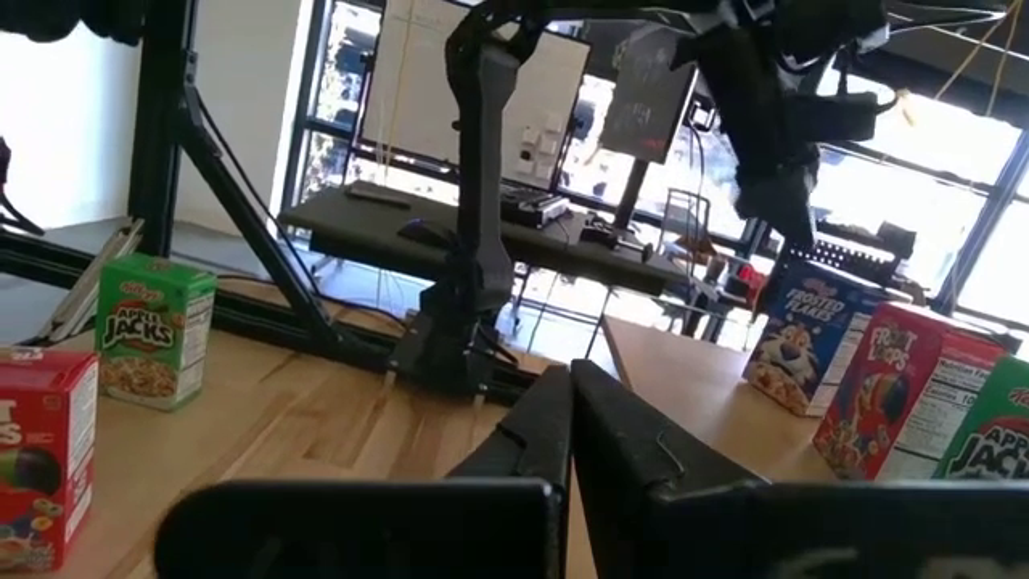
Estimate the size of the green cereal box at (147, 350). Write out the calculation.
Actual span ≈ 12.7 cm
Opposite edges: (139, 404), (162, 259)
Span in pixels = √((162 − 139)² + (404 − 259)²) = 147 px
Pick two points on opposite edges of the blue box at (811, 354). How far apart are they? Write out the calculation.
Actual span ≈ 12.0 cm
Opposite edges: (787, 408), (849, 275)
Span in pixels = √((849 − 787)² + (408 − 275)²) = 147 px
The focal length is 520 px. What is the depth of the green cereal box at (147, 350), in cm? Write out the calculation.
Depth = focal length × actual span / span in pixels = 520 × 12.7 / 147 = 44.9 cm
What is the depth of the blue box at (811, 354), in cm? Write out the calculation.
Depth = focal length × actual span / span in pixels = 520 × 12.0 / 147 = 42.4 cm
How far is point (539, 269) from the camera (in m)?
1.009
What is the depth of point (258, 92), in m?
3.243
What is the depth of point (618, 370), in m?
0.463
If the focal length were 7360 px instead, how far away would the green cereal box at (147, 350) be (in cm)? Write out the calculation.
Depth = focal length × actual span / span in pixels = 7360 × 12.7 / 147 = 635.9 cm
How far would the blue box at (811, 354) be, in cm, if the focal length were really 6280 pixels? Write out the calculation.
Depth = focal length × actual span / span in pixels = 6280 × 12.0 / 147 = 512.7 cm
